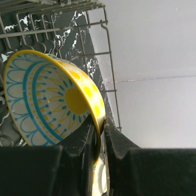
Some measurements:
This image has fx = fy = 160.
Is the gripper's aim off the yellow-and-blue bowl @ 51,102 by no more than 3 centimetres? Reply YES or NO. NO
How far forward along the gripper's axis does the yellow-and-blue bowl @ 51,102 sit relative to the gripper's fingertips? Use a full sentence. Projected onto the approach axis, the distance from the fingertips to the yellow-and-blue bowl @ 51,102 comes to 3.4 centimetres.
